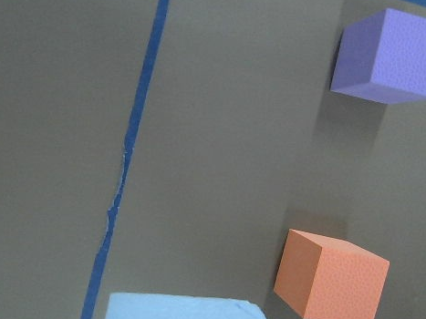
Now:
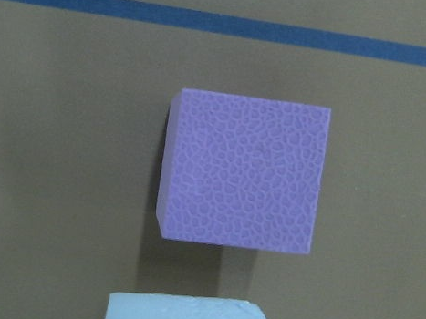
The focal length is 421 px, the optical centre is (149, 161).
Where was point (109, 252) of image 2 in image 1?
[301, 112]
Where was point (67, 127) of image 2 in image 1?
[285, 35]
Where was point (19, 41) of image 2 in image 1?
out of view
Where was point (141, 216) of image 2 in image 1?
[321, 92]
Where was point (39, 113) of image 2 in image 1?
[271, 25]
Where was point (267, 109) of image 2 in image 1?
[424, 22]
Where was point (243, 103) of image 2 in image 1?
[413, 18]
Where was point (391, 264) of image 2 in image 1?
out of view
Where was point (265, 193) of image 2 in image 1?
[419, 64]
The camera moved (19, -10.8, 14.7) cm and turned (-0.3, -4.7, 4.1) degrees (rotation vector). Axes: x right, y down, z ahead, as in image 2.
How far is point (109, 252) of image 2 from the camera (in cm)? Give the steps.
In image 1: (301, 112)
Lens distortion: small
With the camera's turn undone = (301, 112) rotated by (0.3, 4.7, -4.1) degrees = (337, 96)
Parallax in x = 337 − 109 = 228 px
Pixels from centre = 337 − 149 = 188 px
Depth = (focal length × move right − pixels from centre × move ahead) / parallax = (421 × 19 − 188 × 14.7) / 228 = (7999 − 2763.6) / 228 = 5235.4 / 228 = 23.0 cm
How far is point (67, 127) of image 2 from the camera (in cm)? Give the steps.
In image 1: (285, 35)
Lens distortion: small
With the camera's turn undone = (285, 35) rotated by (0.3, 4.7, -4.1) degrees = (315, 18)
Parallax in x = 315 − 67 = 248 px
Pixels from centre = 315 − 149 = 166 px
Depth = (focal length × move right − pixels from centre × move ahead) / parallax = (421 × 19 − 166 × 14.7) / 248 = (7999 − 2440.2) / 248 = 5558.8 / 248 = 22.4 cm
